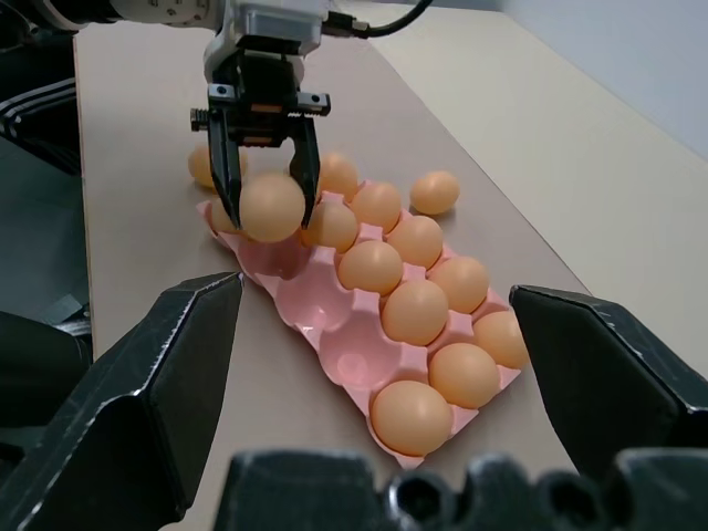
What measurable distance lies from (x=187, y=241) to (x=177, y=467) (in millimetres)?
271

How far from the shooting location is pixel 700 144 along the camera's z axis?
57.2cm

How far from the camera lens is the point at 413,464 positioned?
0.743 feet

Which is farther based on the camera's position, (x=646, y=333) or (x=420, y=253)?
(x=420, y=253)

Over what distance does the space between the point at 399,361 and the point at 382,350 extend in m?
0.017

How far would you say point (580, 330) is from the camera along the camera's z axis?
0.250 feet

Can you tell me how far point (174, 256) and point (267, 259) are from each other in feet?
0.217

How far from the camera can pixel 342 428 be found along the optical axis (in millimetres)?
258

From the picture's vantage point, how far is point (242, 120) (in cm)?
26.7

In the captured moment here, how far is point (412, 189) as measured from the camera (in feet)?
1.235

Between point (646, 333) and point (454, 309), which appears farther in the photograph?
point (454, 309)

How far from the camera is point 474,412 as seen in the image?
0.814 feet

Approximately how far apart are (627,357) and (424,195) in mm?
314

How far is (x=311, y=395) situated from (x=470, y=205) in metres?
0.232

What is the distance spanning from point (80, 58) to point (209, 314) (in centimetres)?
50.7

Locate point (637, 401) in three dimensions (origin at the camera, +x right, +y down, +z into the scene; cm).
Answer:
(4.3, 2.0, 6.3)

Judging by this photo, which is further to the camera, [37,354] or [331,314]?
[37,354]

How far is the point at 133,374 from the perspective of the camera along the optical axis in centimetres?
5.9

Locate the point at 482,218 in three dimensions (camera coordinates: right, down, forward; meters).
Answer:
(0.121, -0.042, 0.390)

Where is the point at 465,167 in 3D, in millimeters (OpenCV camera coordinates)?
(118, -99, 440)

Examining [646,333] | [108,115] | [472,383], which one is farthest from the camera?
[108,115]

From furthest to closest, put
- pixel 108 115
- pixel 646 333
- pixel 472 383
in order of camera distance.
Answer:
pixel 108 115 → pixel 472 383 → pixel 646 333

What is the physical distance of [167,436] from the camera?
0.061 metres
